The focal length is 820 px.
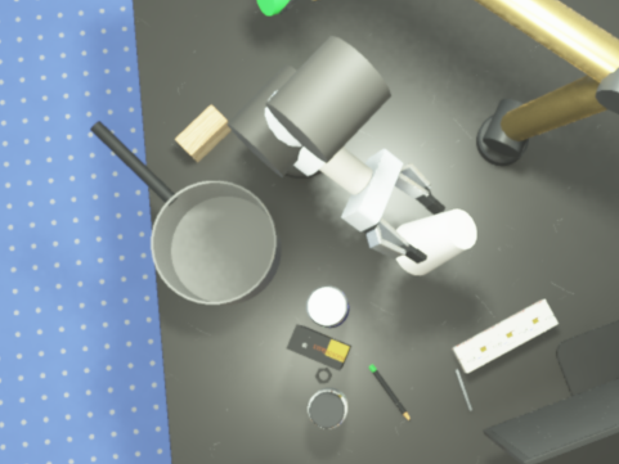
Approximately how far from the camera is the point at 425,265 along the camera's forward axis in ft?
3.954

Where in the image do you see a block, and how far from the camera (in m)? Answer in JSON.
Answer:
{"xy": [203, 134], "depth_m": 1.421}

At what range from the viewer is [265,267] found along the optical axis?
1.437 m

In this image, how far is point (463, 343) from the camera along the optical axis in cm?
136.3

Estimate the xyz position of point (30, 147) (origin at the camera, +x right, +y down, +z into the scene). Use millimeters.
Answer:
(-713, -217, 2186)

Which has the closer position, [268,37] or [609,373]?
[609,373]

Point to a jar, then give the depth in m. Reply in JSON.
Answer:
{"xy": [328, 408], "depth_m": 1.310}

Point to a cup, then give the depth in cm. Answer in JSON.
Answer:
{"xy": [438, 239], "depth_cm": 115.9}

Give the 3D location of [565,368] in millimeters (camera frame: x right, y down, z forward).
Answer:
(439, 235, 1373)

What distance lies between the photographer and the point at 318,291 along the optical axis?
4.290 feet

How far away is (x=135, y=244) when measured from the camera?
2.134 meters

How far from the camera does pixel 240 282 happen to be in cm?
143.7

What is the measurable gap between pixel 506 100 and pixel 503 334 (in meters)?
0.391

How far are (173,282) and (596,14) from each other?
88.9 centimetres

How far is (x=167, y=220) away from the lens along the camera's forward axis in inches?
54.96

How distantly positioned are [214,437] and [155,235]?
1.180 feet

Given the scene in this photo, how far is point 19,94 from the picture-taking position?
2207 mm

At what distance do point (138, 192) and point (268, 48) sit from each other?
2.577ft
